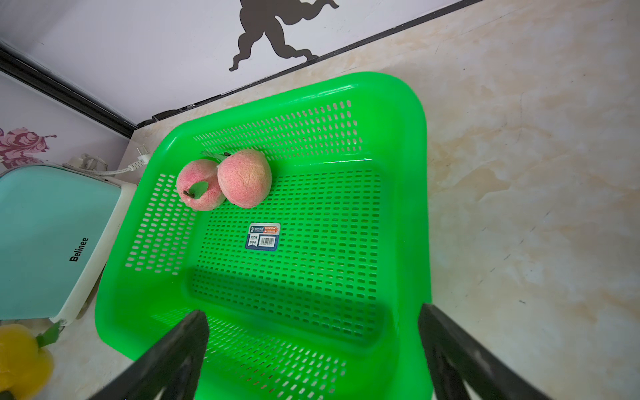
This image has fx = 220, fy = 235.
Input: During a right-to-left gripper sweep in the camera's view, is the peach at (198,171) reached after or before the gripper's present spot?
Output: After
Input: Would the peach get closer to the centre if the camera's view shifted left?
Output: Yes
